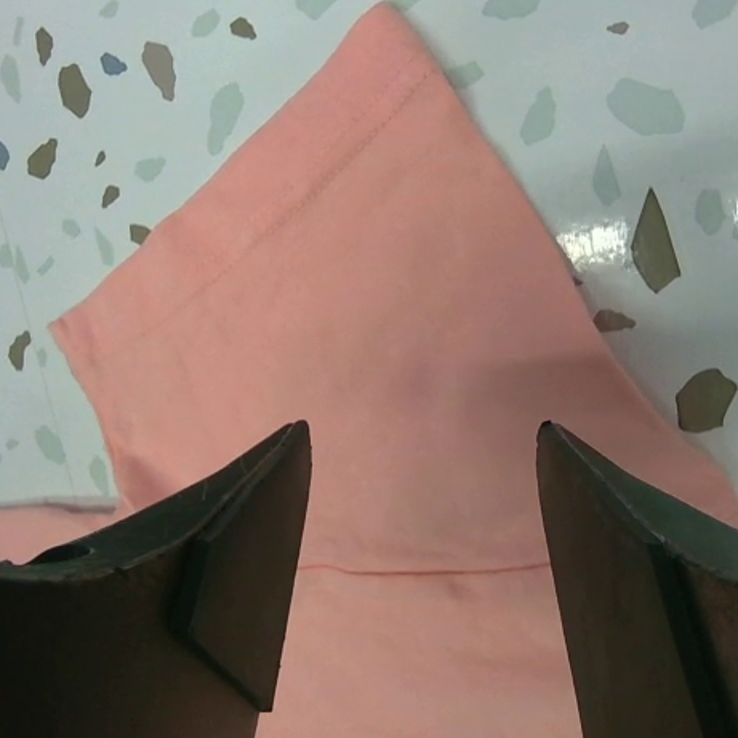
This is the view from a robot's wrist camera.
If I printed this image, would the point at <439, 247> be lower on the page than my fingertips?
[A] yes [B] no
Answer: [B]
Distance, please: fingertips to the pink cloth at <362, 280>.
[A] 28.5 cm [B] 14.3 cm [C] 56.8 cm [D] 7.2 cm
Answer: [D]
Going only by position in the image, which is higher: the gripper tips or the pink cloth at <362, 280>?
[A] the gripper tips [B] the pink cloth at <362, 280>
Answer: [B]
